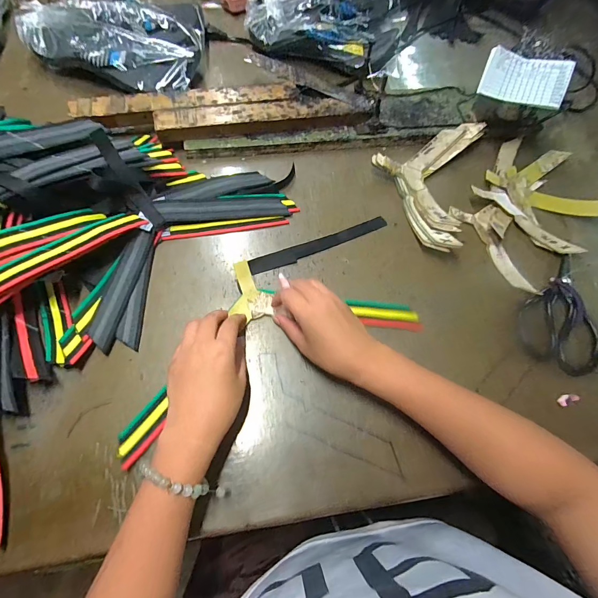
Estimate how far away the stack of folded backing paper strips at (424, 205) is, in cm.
48.2
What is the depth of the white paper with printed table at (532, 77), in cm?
45.2
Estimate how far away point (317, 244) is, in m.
0.444
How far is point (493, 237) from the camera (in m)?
0.455
